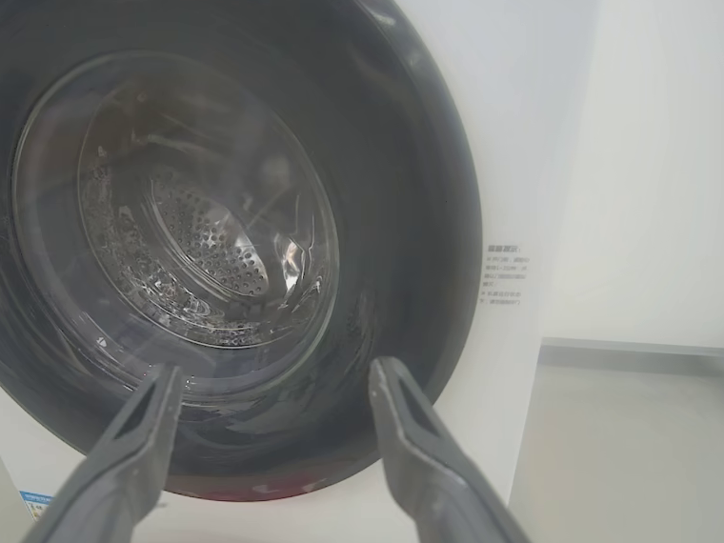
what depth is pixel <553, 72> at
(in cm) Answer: 29.7 centimeters
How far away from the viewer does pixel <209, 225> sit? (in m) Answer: 0.428 meters
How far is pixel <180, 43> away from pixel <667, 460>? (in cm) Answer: 81.0 centimeters
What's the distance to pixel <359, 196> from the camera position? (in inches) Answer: 12.0 inches
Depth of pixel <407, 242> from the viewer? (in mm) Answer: 306 millimeters
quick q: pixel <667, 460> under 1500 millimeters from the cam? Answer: Yes
